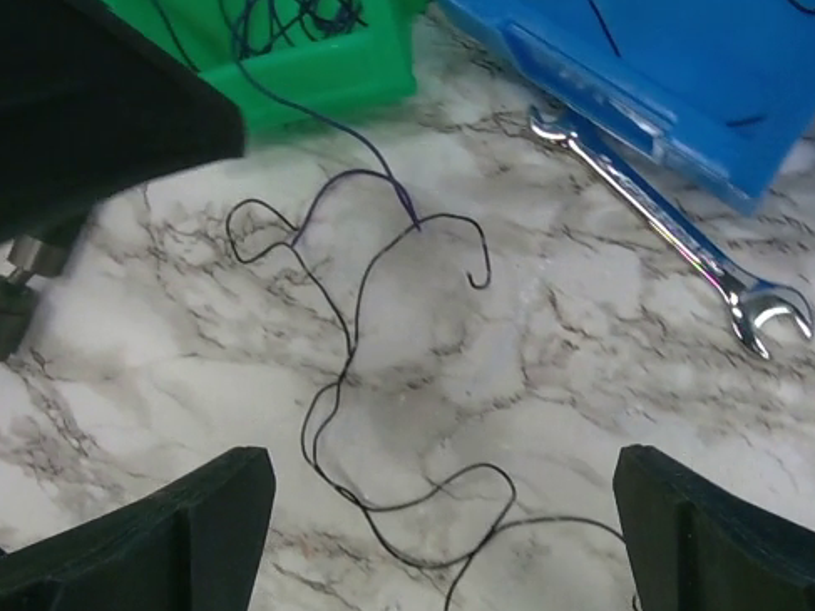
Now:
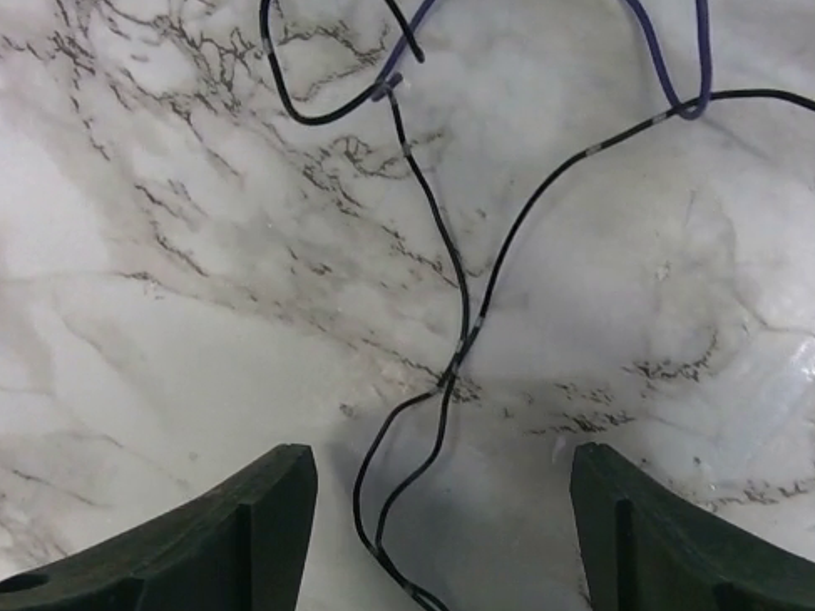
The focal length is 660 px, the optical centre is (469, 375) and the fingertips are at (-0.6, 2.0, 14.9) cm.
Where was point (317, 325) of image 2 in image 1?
[279, 362]
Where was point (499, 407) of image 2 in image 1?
[370, 385]
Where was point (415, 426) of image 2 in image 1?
[330, 402]
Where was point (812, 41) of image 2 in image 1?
[479, 190]
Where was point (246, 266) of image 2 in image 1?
[243, 339]
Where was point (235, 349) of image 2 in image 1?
[240, 382]
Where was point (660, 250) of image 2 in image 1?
[431, 293]
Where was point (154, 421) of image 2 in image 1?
[202, 429]
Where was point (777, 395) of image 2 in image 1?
[499, 352]
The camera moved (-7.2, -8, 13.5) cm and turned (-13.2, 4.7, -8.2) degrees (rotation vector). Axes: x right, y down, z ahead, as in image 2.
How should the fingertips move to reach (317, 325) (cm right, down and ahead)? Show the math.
In image 1: (279, 362)
Lens distortion: small
Corrected for the turn = (279, 362) rotated by (13.2, -4.7, 8.2) degrees = (226, 171)
Parallax in y = 171 - 325 = -154 px
Pixels from centre = 171 - 375 = -204 px
Depth = (focal length * move down - pixels from centre * move ahead) / parallax = (660 * (-8) - (-204) * 13.5) / (-154) = (-5280 - (-2754)) / (-154) = -2526 / (-154) = 16.4 cm
Right of the camera = (x - centre x) * depth / focal length = (317 - 469) * 16.4 / 660 = -3.8 cm
Down from the camera = (y - centre y) * depth / focal length = (325 - 375) * 16.4 / 660 = -1.2 cm
From the fingertips = (right, down, depth) - fingertips = (-3.8, -1.2, 16.4) - (-0.6, 2.0, 14.9) = (-3.2, -3.2, 1.5) cm
Is that point where the fingertips would close? no
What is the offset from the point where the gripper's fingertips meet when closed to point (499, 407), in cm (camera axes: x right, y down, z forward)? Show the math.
In image 1: (370, 385)
Lens distortion: small
Corrected for the turn = (370, 385) rotated by (13.2, -4.7, 8.2) degrees = (321, 211)
Parallax in y = 211 - 407 = -196 px
Pixels from centre = 211 - 375 = -164 px
Depth = (focal length * move down - pixels from centre * move ahead) / parallax = (660 * (-8) - (-164) * 13.5) / (-196) = (-5280 - (-2214)) / (-196) = -3066 / (-196) = 15.6 cm
Right of the camera = (x - centre x) * depth / focal length = (499 - 469) * 15.6 / 660 = 0.7 cm
Down from the camera = (y - centre y) * depth / focal length = (407 - 375) * 15.6 / 660 = 0.8 cm
From the fingertips = (right, down, depth) - fingertips = (0.7, 0.8, 15.6) - (-0.6, 2.0, 14.9) = (1.3, -1.2, 0.7) cm
Is that point where the fingertips would close? maybe
